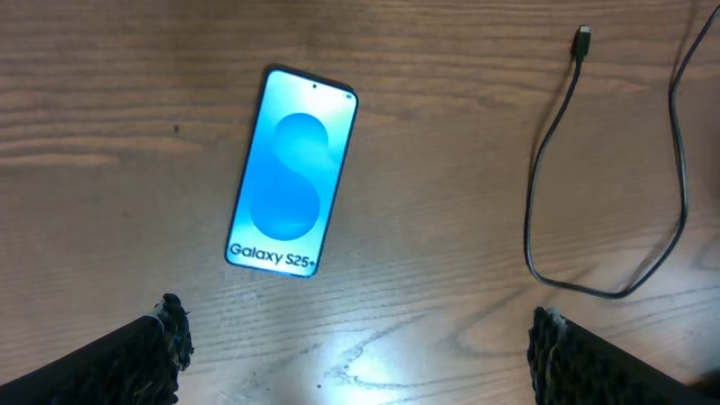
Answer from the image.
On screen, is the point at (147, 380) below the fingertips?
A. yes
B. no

A

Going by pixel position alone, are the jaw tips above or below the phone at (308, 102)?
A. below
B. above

A

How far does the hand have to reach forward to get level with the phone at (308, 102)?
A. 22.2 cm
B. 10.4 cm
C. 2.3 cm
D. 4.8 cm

A

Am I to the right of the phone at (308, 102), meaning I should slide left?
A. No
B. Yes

B

